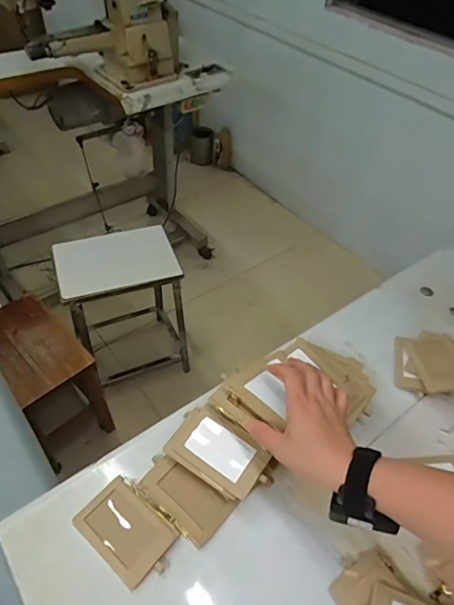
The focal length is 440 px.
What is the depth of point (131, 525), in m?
0.526
